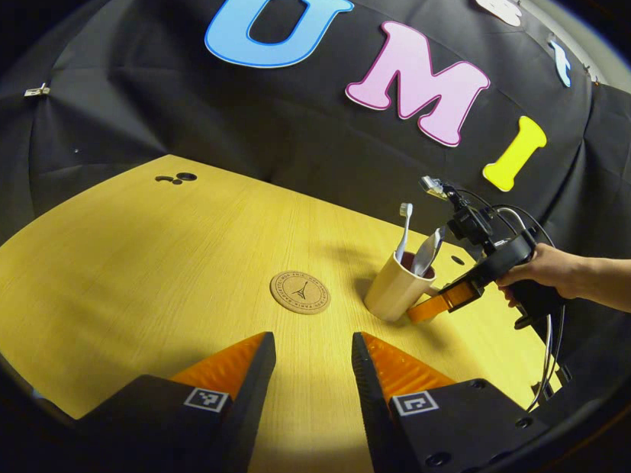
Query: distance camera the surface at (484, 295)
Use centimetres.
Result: Around 55 cm.
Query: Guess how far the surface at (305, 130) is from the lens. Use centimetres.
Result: Around 55 cm.
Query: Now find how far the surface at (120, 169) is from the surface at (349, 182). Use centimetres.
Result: Around 67 cm.
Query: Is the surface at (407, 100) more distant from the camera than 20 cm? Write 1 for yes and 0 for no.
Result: 1
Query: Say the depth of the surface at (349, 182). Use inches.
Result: Around 26 in.
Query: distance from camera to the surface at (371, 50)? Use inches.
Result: Around 16 in.
